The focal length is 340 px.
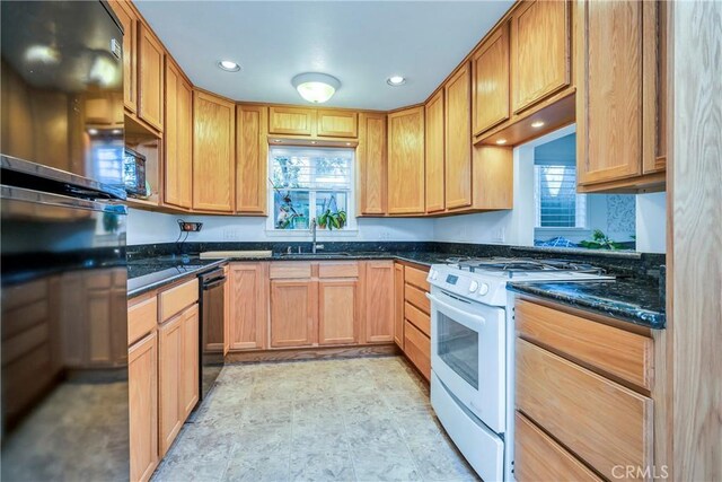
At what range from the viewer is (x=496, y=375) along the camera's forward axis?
1.47m

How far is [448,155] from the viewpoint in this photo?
9.57 feet

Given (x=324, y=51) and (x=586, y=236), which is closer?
(x=324, y=51)

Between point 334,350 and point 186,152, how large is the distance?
2181mm

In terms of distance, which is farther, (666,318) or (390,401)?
(390,401)

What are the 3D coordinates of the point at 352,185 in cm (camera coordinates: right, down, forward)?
(-9, -62, 386)

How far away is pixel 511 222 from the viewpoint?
104 inches

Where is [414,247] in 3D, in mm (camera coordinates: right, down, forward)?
(619, 78, 3973)

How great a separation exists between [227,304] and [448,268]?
6.44 ft

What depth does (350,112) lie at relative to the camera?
3.55 m

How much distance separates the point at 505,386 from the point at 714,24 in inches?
52.7

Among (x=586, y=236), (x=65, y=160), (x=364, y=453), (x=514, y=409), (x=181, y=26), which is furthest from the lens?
(x=586, y=236)

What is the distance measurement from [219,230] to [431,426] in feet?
8.94

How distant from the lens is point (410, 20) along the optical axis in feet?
6.85

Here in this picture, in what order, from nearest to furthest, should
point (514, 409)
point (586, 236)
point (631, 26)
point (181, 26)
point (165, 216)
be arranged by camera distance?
point (631, 26), point (514, 409), point (181, 26), point (165, 216), point (586, 236)

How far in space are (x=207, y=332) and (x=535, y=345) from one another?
1.97 meters

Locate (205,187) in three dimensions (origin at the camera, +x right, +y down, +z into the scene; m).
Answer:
(-1.44, -0.49, 3.18)

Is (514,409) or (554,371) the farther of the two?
(514,409)

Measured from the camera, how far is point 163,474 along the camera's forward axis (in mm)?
1637

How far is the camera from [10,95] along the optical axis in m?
0.66

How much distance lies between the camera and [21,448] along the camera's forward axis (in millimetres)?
661

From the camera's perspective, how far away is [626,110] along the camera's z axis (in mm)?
1183

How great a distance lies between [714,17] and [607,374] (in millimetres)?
980
